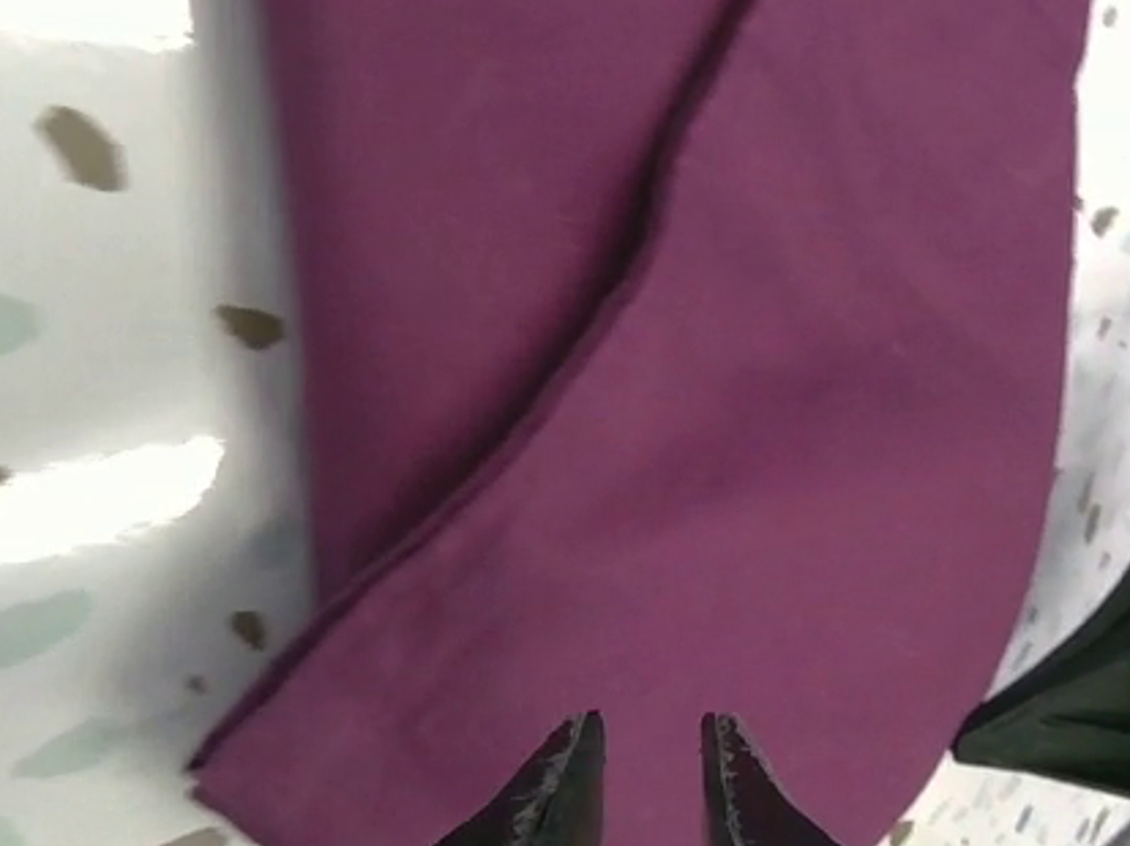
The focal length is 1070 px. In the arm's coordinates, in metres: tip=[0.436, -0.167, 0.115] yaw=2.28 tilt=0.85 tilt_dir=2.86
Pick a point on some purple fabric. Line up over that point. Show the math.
Purple fabric: pixel (765, 503)
Spot straight below the gripper: (406, 570)
Gap right in the image ~ 0.089 m
Gap up in the image ~ -0.009 m (as if seen from straight overhead; perspective puts the point's pixel above the landing spot)
Image right, in the arm's axes = (cos(yaw), sin(yaw)) = (cos(2.28), sin(2.28)) = (-0.651, 0.759)
Image up, in the arm's axes = (-sin(yaw), cos(yaw)) = (-0.759, -0.651)
Move = gap right * image right + gap up * image up = 0.089 * (-0.651, 0.759) + (-0.009) * (-0.759, -0.651) = (-0.051, 0.073) m
Goal = tip + move = (0.436, -0.167) + (-0.051, 0.073) = (0.385, -0.094) m
Length of the move = sqrt((-0.051)**2 + 0.073**2) = 0.089 m
Lined up before moving (within 0.02 m)? 0.089 >= 0.02, so no
